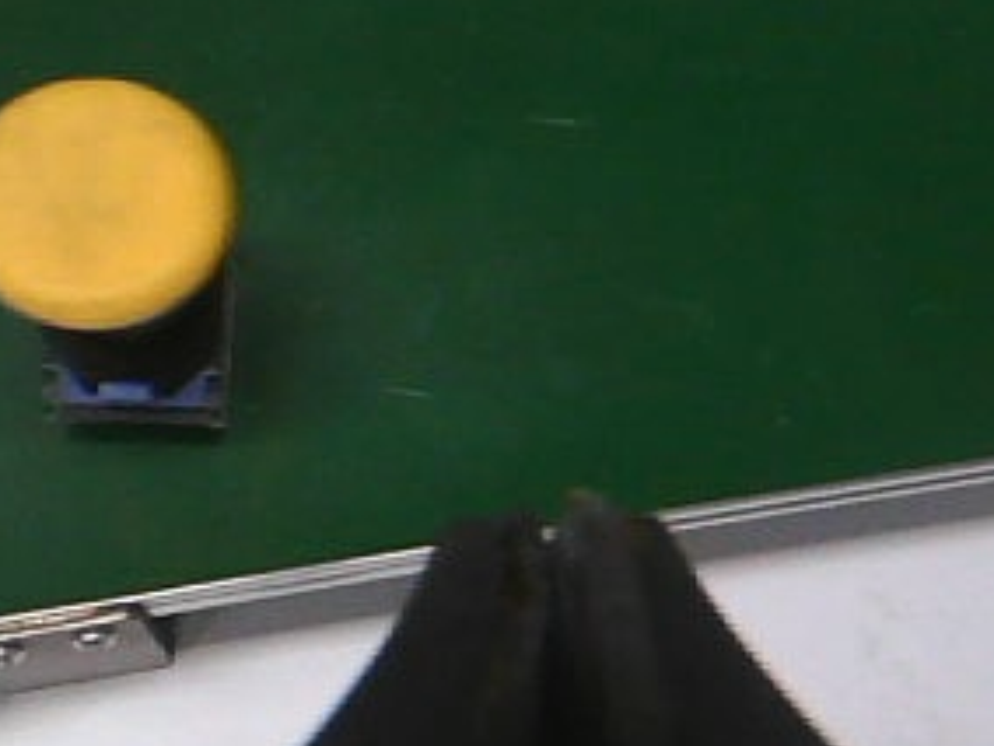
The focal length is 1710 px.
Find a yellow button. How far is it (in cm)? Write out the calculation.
Location: (92, 201)
Edges: (94, 78), (94, 330)
Apparent size = 330 - 78 = 252 px
Actual size ~ 3.8 cm
Distance = focal length * actual size / apparent size = 1710 * 3.8 / 252 = 25.8 cm
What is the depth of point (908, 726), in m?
0.377
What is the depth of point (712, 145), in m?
0.341
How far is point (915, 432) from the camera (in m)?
0.326
